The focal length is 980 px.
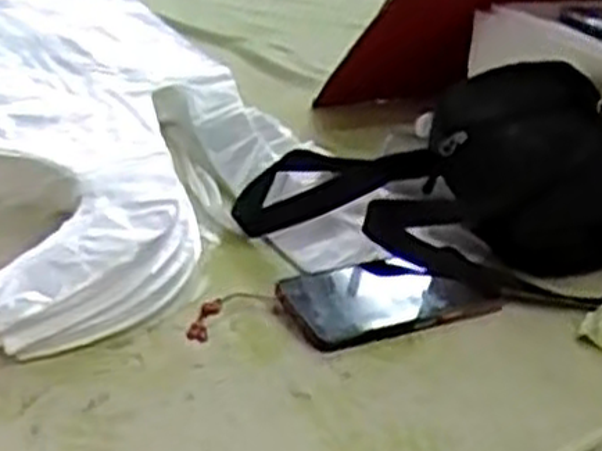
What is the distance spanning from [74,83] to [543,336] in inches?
24.84

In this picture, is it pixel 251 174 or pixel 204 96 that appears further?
pixel 204 96

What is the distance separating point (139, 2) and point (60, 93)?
1.211ft

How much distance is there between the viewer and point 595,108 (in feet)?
2.68

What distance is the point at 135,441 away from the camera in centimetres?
58.7

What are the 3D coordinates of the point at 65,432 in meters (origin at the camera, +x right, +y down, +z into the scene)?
(-0.142, 0.125, 0.594)

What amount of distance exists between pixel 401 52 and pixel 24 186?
0.45 m

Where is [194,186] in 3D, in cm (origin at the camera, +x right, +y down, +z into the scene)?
(-10.0, -3.7, 91.7)

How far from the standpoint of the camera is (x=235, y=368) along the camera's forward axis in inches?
26.03

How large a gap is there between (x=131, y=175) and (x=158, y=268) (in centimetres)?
11.1

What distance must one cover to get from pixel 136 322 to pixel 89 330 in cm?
3.6

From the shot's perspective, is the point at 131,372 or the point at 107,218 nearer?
the point at 131,372

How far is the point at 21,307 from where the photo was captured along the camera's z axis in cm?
65.2

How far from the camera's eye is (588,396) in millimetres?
638

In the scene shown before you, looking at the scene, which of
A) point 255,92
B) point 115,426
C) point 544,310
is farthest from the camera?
point 255,92

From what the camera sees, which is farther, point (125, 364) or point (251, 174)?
point (251, 174)

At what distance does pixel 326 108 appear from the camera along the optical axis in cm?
113.8

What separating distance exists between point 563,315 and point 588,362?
0.192 feet

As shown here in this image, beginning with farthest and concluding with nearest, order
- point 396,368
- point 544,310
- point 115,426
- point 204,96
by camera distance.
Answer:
point 204,96
point 544,310
point 396,368
point 115,426

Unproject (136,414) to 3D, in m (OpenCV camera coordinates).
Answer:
(-0.102, 0.117, 0.610)

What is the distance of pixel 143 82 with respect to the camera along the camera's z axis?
106.9cm

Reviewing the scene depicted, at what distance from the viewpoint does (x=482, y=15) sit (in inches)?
39.77

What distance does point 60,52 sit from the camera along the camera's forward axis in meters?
1.14
